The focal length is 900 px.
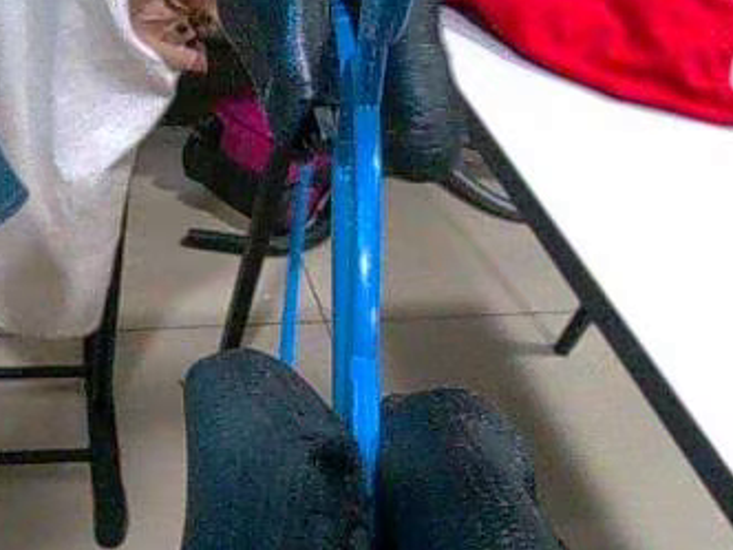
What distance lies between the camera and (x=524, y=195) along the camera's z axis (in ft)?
1.602

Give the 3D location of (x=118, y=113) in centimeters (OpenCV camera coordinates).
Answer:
(-19.6, -12.6, 69.4)

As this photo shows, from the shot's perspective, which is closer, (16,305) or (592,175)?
(592,175)

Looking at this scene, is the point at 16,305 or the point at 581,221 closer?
the point at 581,221

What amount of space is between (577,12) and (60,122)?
1.262 ft

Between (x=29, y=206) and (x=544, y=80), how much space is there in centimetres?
42.4

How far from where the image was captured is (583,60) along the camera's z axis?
1.921 feet

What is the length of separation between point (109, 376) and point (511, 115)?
59.4 centimetres

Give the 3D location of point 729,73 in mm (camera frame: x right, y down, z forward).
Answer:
(224, -124, 586)

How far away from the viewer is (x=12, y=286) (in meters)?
0.802

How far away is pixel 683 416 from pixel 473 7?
341mm

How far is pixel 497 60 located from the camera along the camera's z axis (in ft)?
1.922

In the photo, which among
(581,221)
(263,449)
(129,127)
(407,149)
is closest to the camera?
(263,449)

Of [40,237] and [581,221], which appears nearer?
[581,221]

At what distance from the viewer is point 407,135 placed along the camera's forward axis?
145 mm

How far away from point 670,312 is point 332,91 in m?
0.339

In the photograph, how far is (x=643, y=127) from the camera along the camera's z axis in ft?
1.841

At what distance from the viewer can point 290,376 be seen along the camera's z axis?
0.087 metres

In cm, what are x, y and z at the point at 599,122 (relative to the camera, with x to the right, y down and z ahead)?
(13.7, -9.0, 55.2)

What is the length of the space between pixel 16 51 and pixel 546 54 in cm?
37.1

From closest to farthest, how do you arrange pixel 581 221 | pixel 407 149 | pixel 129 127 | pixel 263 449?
pixel 263 449, pixel 407 149, pixel 581 221, pixel 129 127

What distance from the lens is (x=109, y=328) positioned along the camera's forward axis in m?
0.949

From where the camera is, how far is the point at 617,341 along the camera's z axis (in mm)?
421
